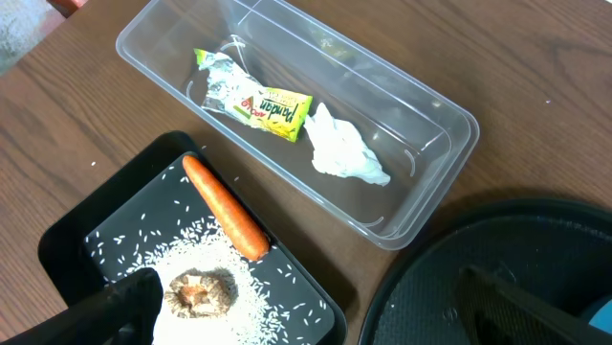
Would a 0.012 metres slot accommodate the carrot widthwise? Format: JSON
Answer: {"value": false}
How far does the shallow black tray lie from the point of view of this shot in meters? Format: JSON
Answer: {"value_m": 0.332}
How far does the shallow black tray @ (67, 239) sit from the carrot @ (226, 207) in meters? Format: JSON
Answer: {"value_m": 0.179}
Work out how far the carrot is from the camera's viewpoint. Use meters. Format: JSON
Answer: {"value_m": 0.322}
